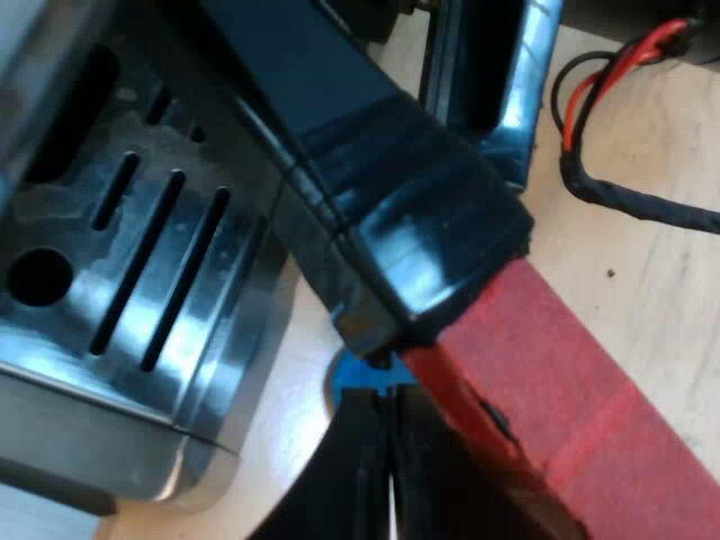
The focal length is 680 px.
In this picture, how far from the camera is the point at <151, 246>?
Along the camera's viewing axis, the point at <151, 246> is 218mm out.
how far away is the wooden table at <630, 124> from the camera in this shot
The wooden table at <630, 124> has a depth from the camera of 353mm.
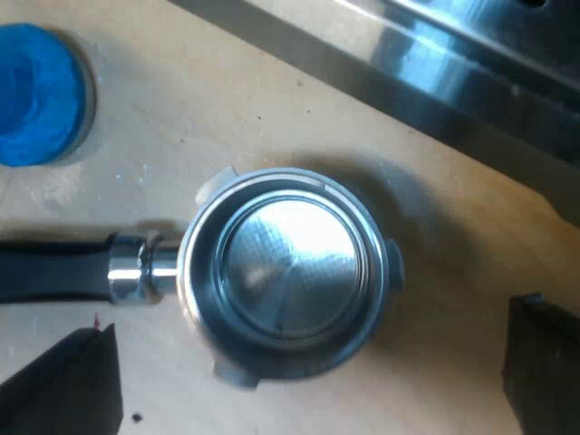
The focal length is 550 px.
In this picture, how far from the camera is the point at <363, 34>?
Along the camera's viewing axis, the point at <363, 34> is 133mm out.
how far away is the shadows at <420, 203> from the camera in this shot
The shadows at <420, 203> has a depth from the camera of 185mm.
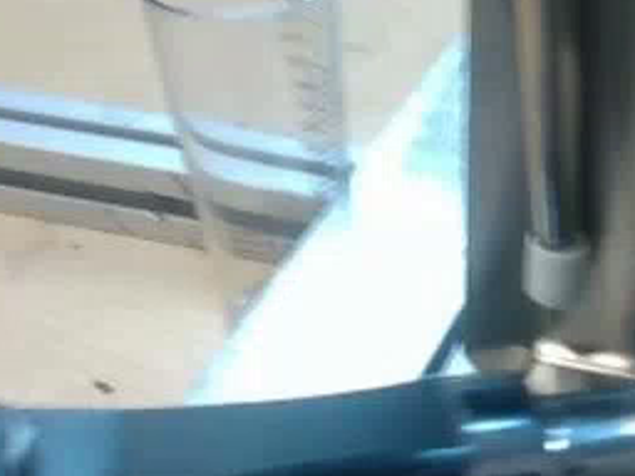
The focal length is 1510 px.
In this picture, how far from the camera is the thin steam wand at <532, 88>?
Along the camera's viewing axis, the thin steam wand at <532, 88> is 306mm out.
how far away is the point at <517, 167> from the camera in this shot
The point at <517, 167> has a depth from the camera of 333mm.
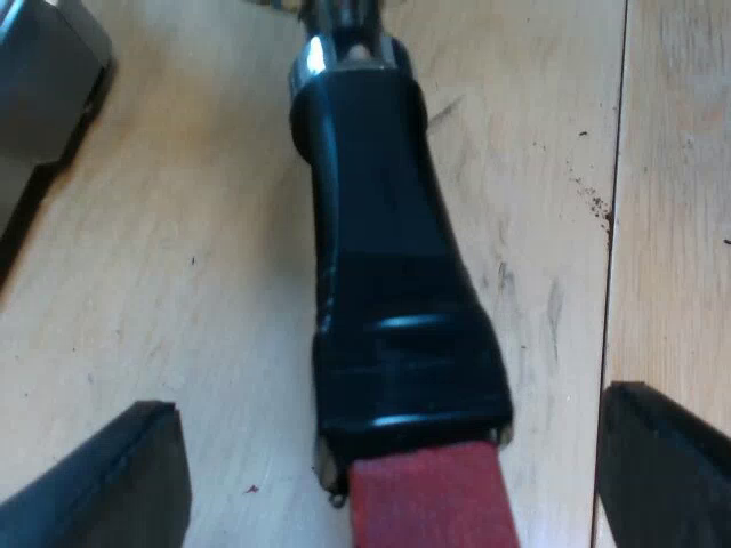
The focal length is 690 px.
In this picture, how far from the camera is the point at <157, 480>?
Along the camera's viewing axis, the point at <157, 480> is 106mm out.
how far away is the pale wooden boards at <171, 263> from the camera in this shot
The pale wooden boards at <171, 263> has a depth from the camera of 300mm.
